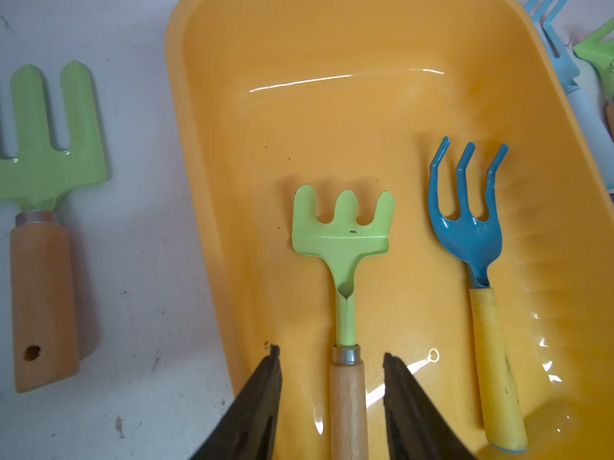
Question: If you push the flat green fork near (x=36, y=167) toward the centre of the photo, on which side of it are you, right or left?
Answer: left

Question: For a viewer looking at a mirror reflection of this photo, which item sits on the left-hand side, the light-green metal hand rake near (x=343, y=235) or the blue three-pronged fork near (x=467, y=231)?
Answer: the blue three-pronged fork

